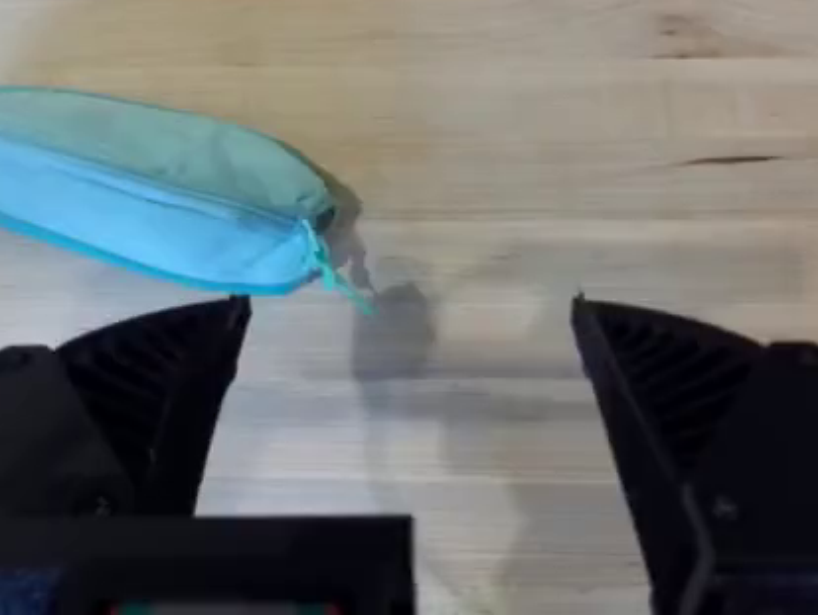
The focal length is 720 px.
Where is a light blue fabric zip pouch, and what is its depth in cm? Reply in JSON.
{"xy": [151, 186], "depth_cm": 32.4}
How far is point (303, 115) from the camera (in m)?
0.419
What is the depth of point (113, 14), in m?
0.430
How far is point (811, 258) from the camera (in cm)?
39.7
